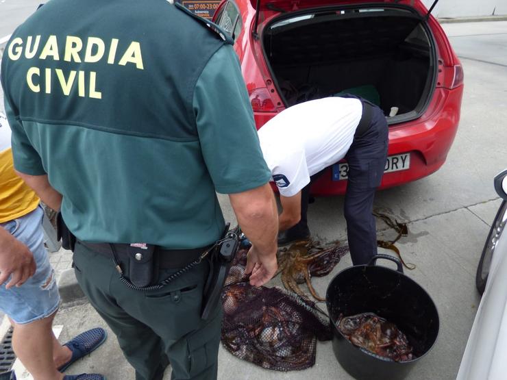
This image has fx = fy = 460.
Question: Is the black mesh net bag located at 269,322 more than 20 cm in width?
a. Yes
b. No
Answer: a. Yes

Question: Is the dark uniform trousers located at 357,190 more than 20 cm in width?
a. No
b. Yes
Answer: b. Yes

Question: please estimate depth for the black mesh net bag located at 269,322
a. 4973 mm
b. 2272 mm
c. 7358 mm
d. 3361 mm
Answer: b. 2272 mm

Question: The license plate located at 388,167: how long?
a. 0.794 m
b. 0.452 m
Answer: b. 0.452 m

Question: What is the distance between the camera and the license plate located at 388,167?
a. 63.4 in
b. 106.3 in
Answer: b. 106.3 in

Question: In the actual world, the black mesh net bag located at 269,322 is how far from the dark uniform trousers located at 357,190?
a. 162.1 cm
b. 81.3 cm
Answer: b. 81.3 cm

